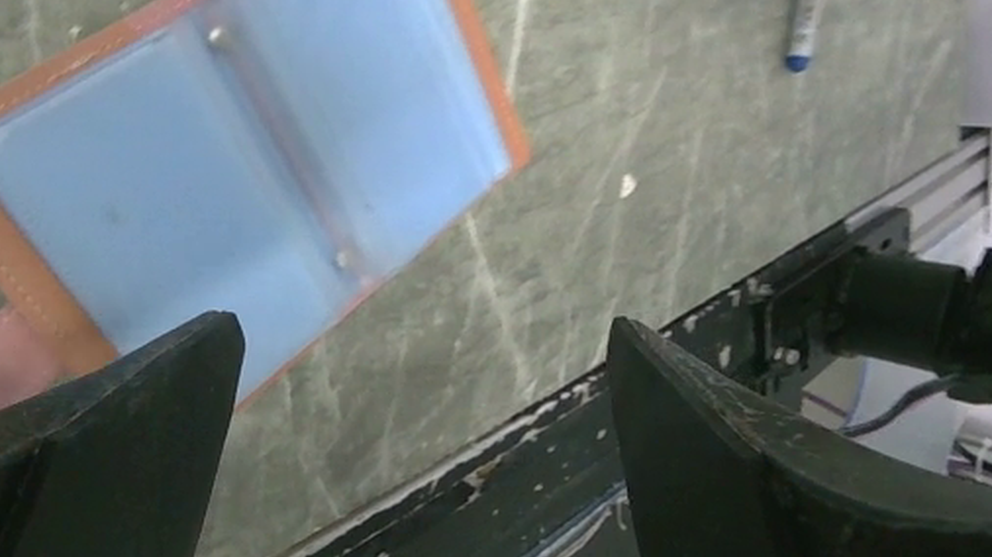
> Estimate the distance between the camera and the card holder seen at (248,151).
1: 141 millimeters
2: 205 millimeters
2
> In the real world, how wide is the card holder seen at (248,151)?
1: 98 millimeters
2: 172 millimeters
1
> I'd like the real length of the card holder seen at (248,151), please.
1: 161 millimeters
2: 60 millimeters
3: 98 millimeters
1
